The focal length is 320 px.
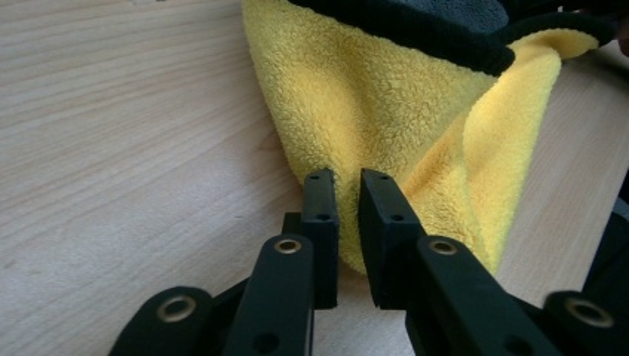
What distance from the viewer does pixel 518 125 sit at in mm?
172

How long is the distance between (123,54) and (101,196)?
2.93 inches

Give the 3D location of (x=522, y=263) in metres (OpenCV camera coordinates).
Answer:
(0.097, 0.040, 0.149)

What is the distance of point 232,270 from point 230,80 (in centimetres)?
9.3

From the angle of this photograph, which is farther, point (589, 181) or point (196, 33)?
point (589, 181)

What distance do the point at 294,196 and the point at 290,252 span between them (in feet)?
0.22

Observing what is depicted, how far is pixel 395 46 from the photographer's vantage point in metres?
0.12

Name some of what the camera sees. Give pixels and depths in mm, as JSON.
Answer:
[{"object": "yellow cloth", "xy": [371, 97], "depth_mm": 127}]

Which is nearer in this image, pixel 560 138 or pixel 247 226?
pixel 247 226

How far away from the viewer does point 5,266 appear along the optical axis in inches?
3.71

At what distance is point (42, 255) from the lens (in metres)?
0.10

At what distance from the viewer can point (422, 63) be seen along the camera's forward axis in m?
0.12

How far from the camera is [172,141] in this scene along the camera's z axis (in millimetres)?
131

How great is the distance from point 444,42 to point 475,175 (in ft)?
0.21

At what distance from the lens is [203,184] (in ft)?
0.41

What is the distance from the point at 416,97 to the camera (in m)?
0.12

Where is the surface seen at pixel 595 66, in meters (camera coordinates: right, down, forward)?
(0.257, -0.103, 0.293)

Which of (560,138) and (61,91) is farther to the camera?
(560,138)
